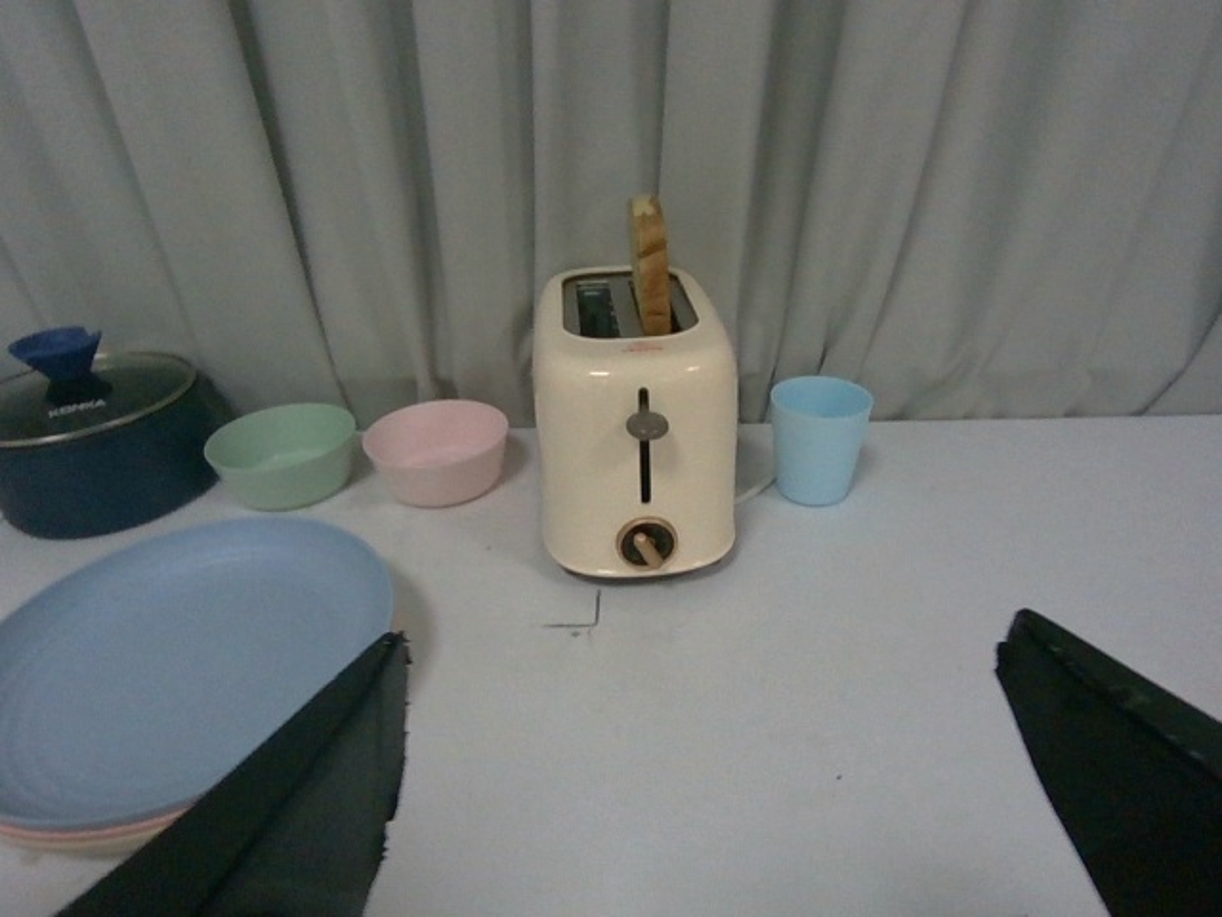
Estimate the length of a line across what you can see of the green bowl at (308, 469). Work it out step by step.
True span ≈ 10.6 cm
Opposite edges: (216, 471), (354, 443)
Span in pixels = √((354 - 216)² + (471 - 443)²) = 141 px
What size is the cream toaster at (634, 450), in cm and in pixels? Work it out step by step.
True span ≈ 20.8 cm
Opposite edges: (634, 291), (634, 577)
Span in pixels = 577 - 291 = 286 px
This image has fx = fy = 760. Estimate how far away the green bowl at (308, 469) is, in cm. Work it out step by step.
Distance = focal length · true span / span in pixels = 760 · 10.6 / 141 = 57.1 cm
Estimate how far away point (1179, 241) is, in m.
0.61
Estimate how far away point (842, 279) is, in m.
0.62
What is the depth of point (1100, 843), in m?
0.08
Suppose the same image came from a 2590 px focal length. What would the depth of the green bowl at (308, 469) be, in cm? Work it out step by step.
Distance = focal length · true span / span in pixels = 2590 · 10.6 / 141 = 194.7 cm
